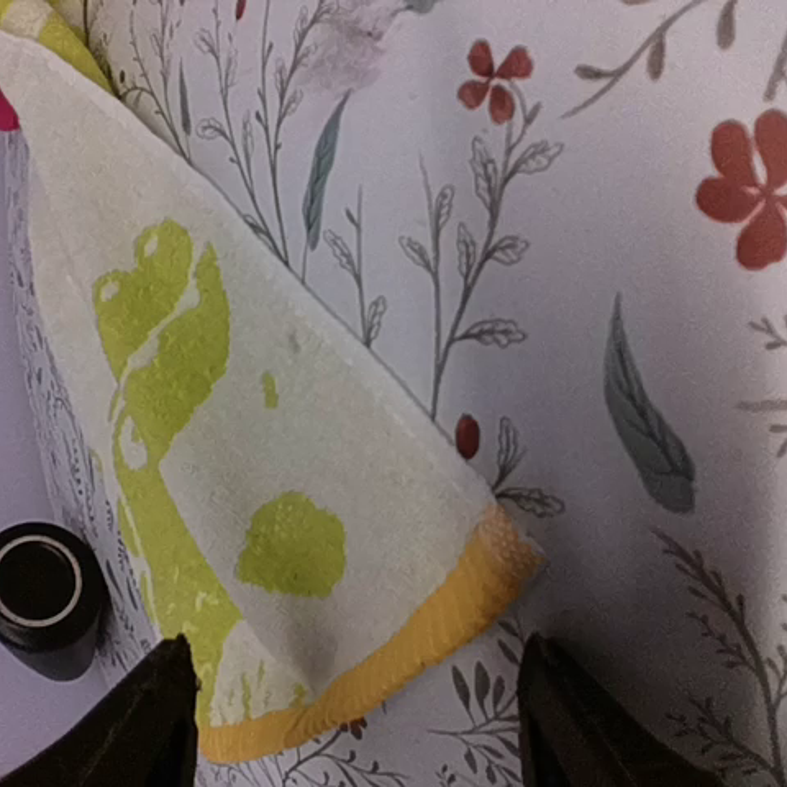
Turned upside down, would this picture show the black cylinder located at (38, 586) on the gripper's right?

Yes.

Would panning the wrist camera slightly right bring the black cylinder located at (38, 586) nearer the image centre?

No.

